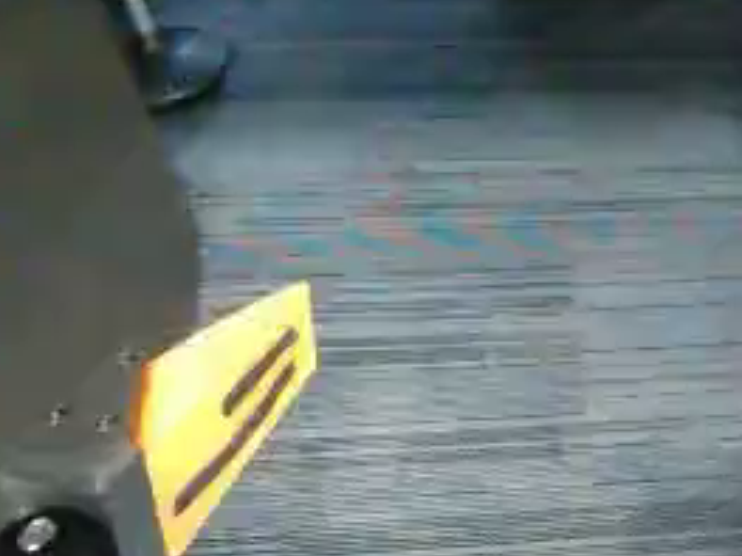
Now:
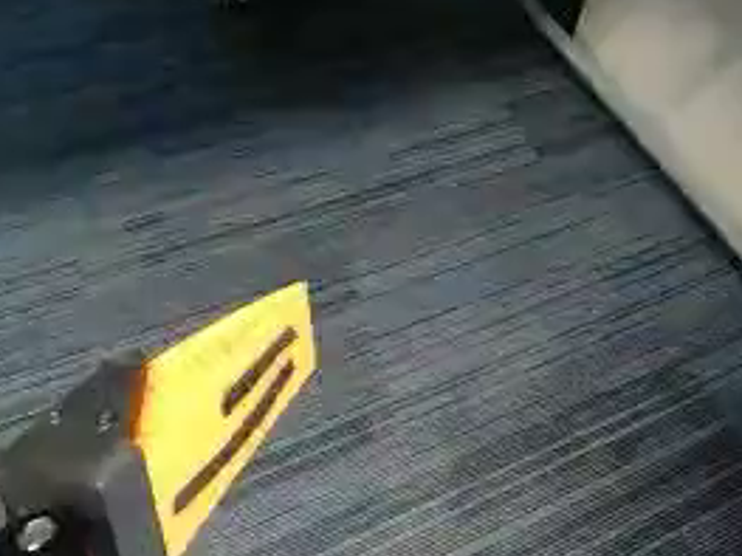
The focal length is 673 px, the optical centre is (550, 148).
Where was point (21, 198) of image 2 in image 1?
[311, 125]
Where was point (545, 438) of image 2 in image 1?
[737, 519]
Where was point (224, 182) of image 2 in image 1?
[476, 156]
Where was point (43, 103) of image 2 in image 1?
[342, 43]
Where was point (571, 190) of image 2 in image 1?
out of view
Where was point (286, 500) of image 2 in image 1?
[471, 481]
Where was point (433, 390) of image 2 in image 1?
[630, 425]
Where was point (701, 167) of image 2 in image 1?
out of view
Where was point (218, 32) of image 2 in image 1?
[494, 12]
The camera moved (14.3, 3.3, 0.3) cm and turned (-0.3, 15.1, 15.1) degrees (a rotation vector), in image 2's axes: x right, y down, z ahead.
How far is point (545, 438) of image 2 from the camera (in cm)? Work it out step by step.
In image 1: (737, 519)
Lens distortion: small
Without the rotation = (737, 519) rotated by (0.3, -15.1, -15.1) degrees = (640, 459)
Disparity in x = 640 - 545 = 95 px
Pixels from centre = 640 - 550 = 90 px
Depth = (focal length * move right - pixels from centre * move ahead) / disparity = (673 * 14.3 - 90 * 0.3) / 95 = (9623.9 - 27) / 95 = 9596.9 / 95 = 101.0 cm
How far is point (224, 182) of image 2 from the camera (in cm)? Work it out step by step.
In image 1: (476, 156)
Lens distortion: small
Without the rotation = (476, 156) rotated by (0.3, -15.1, -15.1) degrees = (293, 198)
Disparity in x = 293 - 224 = 69 px
Pixels from centre = 293 - 550 = -257 px
Depth = (focal length * move right - pixels from centre * move ahead) / disparity = (673 * 14.3 - (-257) * 0.3) / 69 = (9623.9 - (-77.1)) / 69 = 9701 / 69 = 140.6 cm
